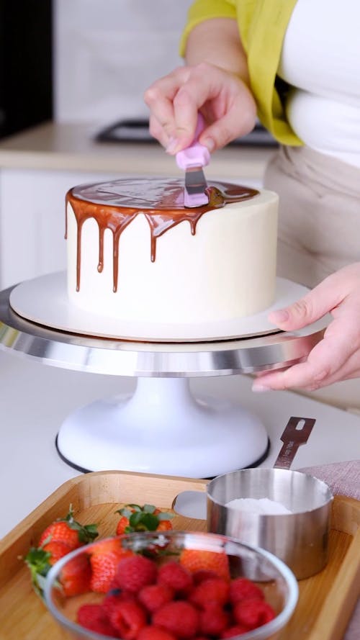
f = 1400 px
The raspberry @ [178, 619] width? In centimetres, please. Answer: 2 centimetres.
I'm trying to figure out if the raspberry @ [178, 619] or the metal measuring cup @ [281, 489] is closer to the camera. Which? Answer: The raspberry.
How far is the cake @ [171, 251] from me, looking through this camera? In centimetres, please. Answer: 115 centimetres.
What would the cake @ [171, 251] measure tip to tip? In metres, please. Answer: 0.17 metres.
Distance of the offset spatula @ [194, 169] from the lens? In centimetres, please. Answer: 121 centimetres.
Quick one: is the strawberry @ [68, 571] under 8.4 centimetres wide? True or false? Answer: True.
